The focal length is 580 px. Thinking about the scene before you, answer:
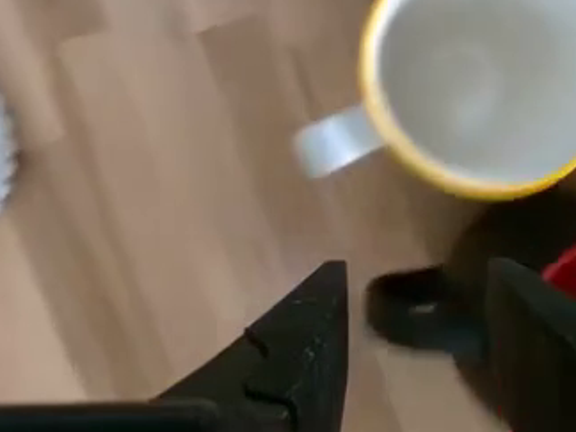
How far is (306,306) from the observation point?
0.084 m

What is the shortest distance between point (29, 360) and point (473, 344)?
0.848 ft

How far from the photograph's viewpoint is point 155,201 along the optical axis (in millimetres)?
338

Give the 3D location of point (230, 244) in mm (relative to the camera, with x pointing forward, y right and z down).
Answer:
(339, -31, 16)

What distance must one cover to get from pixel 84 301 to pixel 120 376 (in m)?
0.048

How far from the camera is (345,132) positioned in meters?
0.190

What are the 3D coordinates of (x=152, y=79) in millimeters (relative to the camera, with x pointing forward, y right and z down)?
(329, -74, -76)

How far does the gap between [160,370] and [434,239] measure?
176 millimetres

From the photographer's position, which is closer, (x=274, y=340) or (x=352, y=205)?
(x=274, y=340)

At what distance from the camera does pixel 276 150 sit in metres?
0.331

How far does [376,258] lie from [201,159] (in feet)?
0.375

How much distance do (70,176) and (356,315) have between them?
179 mm

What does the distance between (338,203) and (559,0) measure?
180 mm

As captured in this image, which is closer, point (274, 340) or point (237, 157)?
point (274, 340)

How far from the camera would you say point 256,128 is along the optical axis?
1.082 feet

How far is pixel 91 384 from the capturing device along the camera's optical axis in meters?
0.354

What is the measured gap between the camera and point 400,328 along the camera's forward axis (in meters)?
0.229

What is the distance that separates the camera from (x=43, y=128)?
0.336 m

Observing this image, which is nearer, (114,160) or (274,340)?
(274,340)

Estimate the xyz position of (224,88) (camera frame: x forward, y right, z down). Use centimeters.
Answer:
(32.8, -3.4, -7.2)

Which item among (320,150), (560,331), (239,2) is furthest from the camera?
(239,2)

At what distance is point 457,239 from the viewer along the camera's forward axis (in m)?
0.331

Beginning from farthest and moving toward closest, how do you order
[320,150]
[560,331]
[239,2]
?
[239,2]
[320,150]
[560,331]
